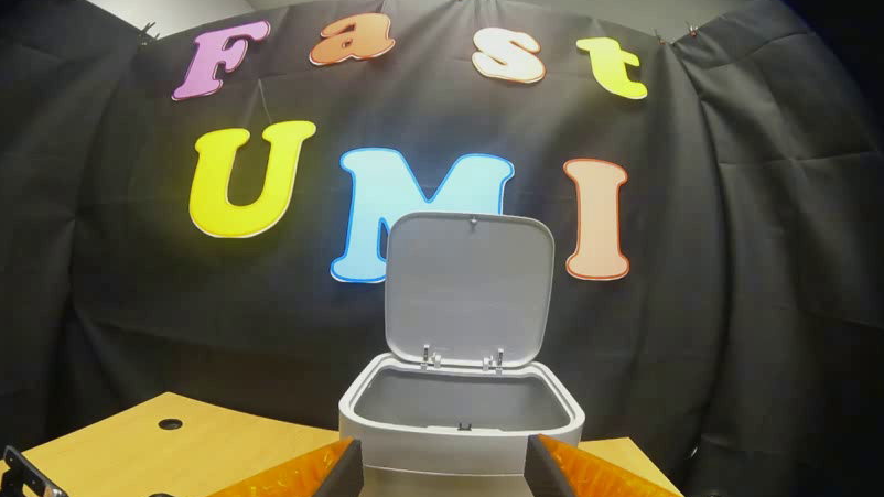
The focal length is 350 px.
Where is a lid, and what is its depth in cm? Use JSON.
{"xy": [471, 265], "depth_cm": 42.5}
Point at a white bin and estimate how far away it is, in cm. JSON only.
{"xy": [451, 397], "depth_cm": 44.2}
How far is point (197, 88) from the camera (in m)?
0.57
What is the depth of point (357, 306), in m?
0.68
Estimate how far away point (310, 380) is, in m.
0.67
